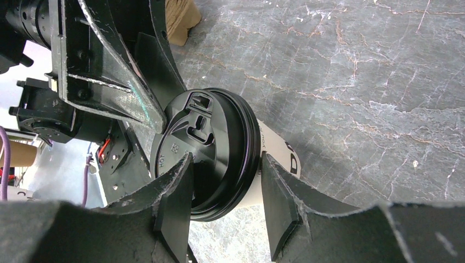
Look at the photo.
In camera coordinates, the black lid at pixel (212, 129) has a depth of 0.14 m.
